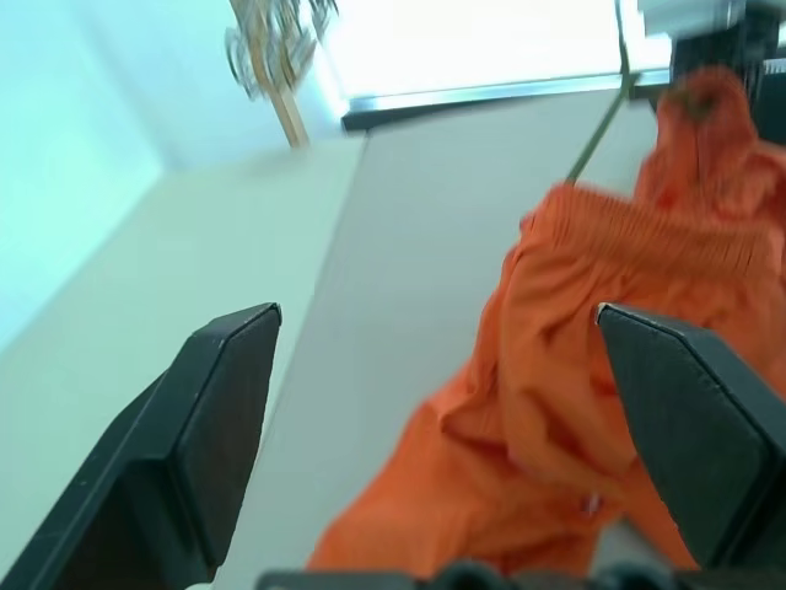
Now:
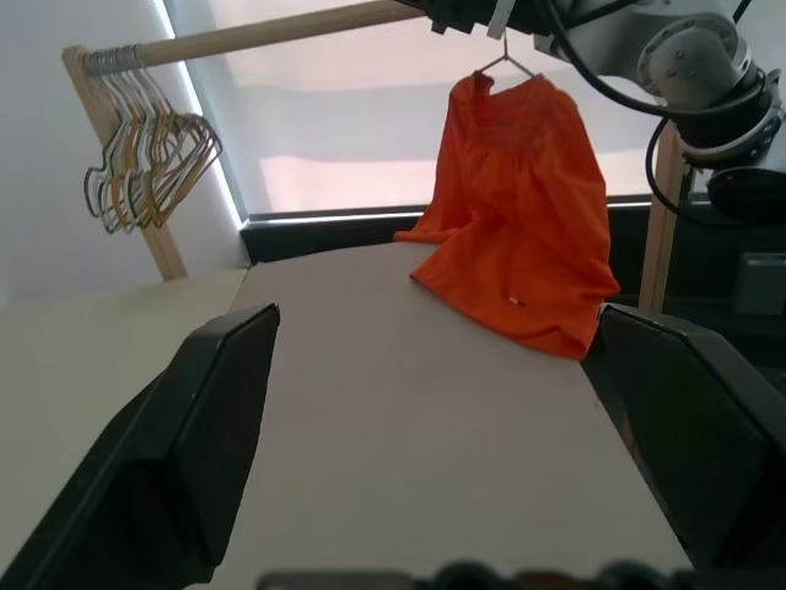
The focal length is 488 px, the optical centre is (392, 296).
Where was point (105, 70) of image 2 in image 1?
out of view
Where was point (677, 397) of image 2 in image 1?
on the gripper
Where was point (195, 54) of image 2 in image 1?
out of view
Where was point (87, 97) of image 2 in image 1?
out of view
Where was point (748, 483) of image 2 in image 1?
on the gripper
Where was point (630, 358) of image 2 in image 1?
on the gripper
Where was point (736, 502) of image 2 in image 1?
on the gripper
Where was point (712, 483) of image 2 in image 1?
on the gripper
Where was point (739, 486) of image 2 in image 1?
on the gripper
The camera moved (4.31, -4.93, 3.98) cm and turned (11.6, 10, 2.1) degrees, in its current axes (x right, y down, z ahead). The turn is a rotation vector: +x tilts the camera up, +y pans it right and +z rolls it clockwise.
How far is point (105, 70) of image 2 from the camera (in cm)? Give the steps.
In image 1: out of view, so can't triangulate
Depth by eye: about 63.5 cm
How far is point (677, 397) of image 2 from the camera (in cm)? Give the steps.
In image 1: it moves with the camera, so can't triangulate
Depth by eye: about 7.7 cm
